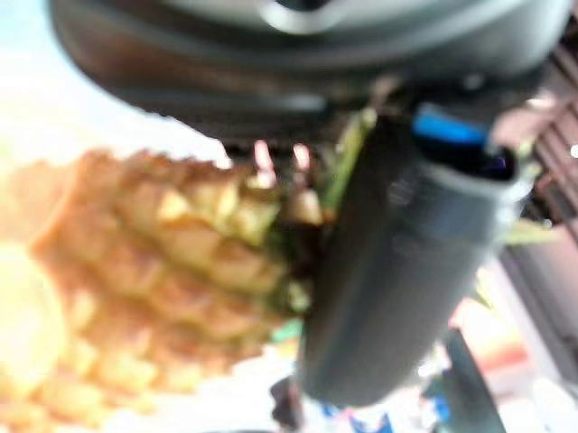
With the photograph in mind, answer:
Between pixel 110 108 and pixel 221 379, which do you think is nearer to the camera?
pixel 221 379

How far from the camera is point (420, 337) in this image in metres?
0.062

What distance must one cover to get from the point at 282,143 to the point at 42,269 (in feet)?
0.263

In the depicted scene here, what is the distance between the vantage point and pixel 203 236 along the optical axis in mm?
81

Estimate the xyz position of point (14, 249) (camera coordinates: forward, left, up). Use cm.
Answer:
(8.0, 8.6, -0.6)

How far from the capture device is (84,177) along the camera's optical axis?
0.285ft

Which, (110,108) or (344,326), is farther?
(110,108)

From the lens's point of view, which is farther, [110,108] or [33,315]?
[110,108]

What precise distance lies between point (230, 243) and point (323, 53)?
5.6 centimetres

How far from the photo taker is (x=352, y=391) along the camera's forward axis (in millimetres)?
75

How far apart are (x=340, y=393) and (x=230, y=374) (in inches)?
1.42

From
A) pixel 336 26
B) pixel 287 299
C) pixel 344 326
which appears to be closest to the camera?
pixel 336 26

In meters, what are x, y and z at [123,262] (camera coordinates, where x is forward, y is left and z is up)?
(0.079, 0.052, -0.010)

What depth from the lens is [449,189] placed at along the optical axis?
45 millimetres

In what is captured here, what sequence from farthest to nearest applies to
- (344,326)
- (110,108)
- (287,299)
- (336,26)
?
(110,108) → (287,299) → (344,326) → (336,26)

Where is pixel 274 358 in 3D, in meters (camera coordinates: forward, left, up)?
(0.095, 0.010, -0.045)

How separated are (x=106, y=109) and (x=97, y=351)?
0.745ft

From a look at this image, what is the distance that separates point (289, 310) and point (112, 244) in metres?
0.057

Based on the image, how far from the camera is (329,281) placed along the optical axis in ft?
0.216

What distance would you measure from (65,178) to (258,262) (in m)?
0.069

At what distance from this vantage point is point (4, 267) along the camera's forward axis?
3.03 inches

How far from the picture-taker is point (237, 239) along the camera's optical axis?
3.28 inches

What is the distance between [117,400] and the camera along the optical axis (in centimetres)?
8.5
